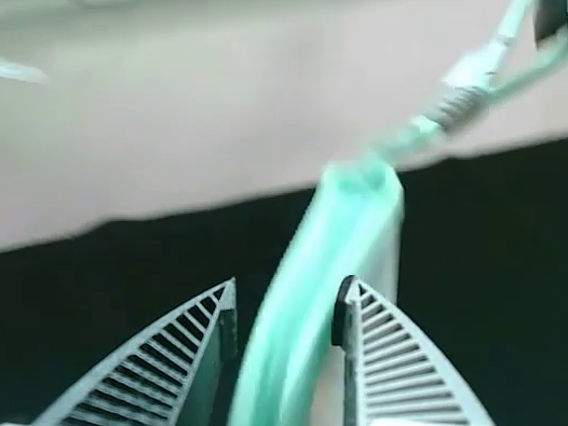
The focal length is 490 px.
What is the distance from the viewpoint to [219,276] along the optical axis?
1.526 feet

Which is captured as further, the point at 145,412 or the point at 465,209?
the point at 465,209

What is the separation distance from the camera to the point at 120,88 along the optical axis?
45.6 centimetres

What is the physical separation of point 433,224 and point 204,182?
0.243 m

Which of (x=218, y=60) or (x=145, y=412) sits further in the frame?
(x=218, y=60)

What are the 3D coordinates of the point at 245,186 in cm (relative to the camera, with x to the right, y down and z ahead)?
(-4.3, -3.0, 54.3)

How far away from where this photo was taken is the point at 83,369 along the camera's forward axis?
0.397 meters

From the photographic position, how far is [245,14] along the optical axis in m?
0.438

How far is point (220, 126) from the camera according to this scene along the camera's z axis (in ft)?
1.630

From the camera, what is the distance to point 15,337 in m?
0.438

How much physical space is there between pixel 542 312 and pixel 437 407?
0.340m

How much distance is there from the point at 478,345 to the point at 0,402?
0.373m

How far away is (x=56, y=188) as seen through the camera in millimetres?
504

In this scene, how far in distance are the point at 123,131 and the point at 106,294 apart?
161mm

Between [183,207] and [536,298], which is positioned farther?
[183,207]

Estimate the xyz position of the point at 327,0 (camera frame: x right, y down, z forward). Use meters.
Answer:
(0.039, -0.191, 0.447)

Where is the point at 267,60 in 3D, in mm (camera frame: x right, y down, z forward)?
(-16, -144, 467)

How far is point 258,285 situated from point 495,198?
0.259 meters

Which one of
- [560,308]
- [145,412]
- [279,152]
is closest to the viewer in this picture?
[145,412]

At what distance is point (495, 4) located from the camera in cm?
48.7

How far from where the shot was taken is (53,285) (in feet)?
1.607

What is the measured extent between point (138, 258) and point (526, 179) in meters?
0.417

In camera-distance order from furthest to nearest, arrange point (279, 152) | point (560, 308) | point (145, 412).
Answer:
point (279, 152) > point (560, 308) > point (145, 412)
